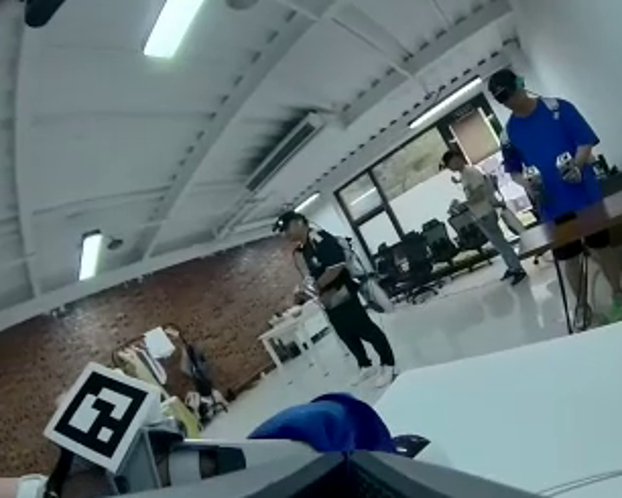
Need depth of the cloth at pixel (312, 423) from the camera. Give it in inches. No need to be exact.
about 8in

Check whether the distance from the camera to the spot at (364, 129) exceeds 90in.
yes

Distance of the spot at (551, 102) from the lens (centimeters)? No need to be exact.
about 136cm

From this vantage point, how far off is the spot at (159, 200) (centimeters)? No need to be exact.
about 370cm

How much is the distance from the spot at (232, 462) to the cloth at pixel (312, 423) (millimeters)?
about 59mm

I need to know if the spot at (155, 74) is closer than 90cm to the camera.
no

